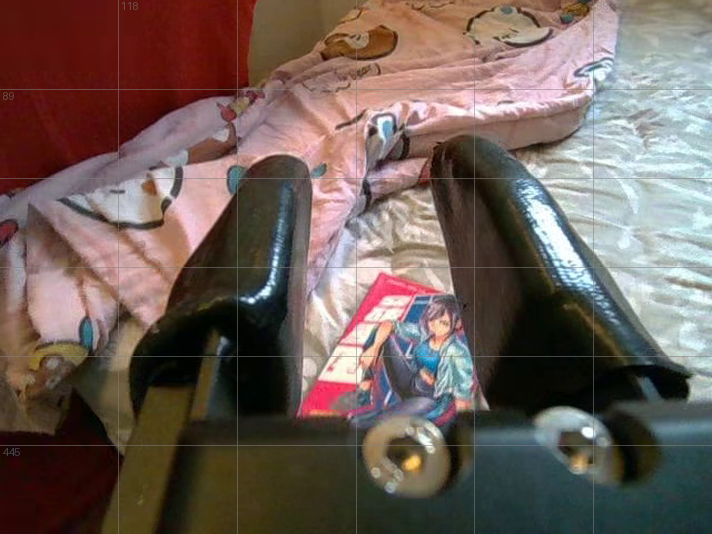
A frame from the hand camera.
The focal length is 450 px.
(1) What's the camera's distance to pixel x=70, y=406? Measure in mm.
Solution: Around 556 mm
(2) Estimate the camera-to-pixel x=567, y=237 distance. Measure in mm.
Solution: Around 67 mm
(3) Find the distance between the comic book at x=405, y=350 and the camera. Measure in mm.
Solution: Around 448 mm
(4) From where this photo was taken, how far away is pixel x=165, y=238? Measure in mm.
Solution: Around 512 mm
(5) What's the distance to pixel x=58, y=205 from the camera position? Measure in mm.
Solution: Around 490 mm
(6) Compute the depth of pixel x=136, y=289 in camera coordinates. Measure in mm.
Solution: Around 484 mm
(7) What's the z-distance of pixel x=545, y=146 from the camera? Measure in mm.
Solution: Around 705 mm
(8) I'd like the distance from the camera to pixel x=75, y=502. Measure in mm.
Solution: Around 745 mm
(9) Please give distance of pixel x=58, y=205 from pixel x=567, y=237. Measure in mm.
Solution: Around 554 mm
